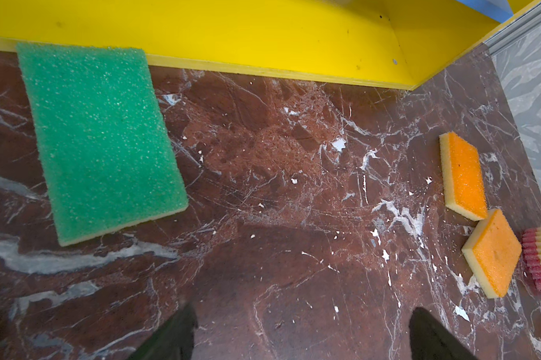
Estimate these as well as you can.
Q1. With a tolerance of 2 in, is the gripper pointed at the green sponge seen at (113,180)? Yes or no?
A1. no

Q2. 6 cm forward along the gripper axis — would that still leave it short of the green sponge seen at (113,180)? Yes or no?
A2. yes

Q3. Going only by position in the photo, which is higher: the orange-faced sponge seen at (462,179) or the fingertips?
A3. the orange-faced sponge seen at (462,179)

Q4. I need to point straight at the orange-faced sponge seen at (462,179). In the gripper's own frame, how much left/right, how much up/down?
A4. 23.7 cm right, 8.8 cm down

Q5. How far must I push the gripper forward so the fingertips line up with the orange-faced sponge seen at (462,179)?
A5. 27.1 cm

